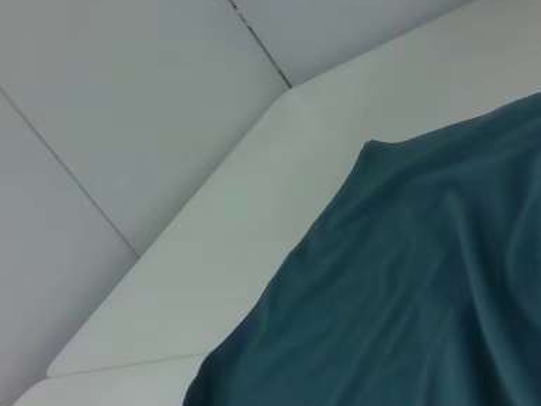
**How far do you reckon the shirt seen at (457, 353) is from the point at (267, 225)?
(A) 39.8 centimetres
(B) 24.5 centimetres**
A

**Would the shirt seen at (457, 353) be more than 60 centimetres from the camera in this shot?
(A) Yes
(B) No**
B

**what depth is the point at (255, 52) at
(A) 12.8 centimetres
(B) 27.3 centimetres
(C) 58.5 centimetres
(D) 125.2 centimetres**
D

**How far away does the point at (162, 193) sit from the point where this was shot?
(A) 112.7 centimetres
(B) 212.6 centimetres**
A

